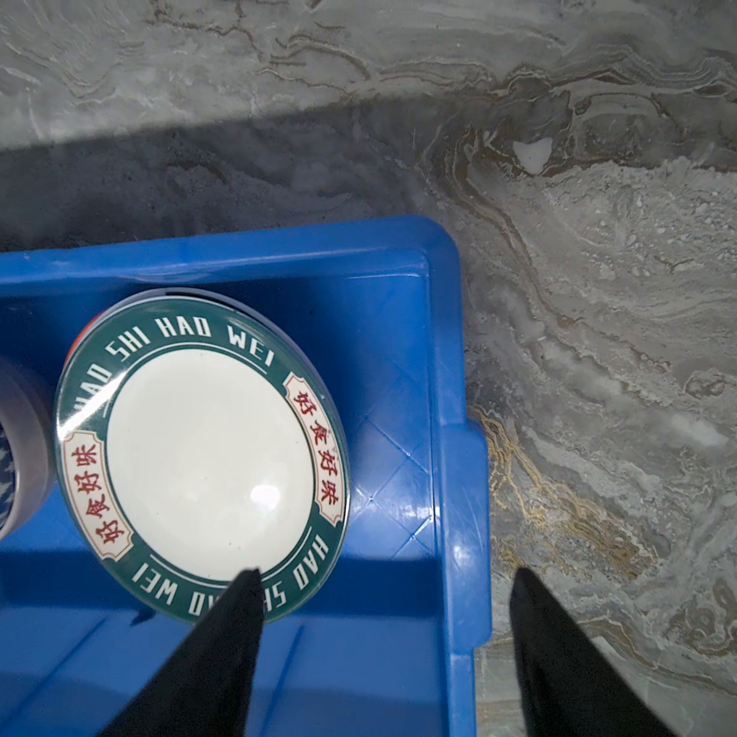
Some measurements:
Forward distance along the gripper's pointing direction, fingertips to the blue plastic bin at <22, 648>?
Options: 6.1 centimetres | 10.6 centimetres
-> 10.6 centimetres
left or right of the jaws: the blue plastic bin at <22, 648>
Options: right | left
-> left
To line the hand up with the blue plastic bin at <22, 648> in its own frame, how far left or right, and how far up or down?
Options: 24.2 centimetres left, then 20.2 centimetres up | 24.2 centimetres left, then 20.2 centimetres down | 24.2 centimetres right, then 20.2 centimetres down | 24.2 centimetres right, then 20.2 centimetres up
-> 24.2 centimetres left, then 20.2 centimetres down
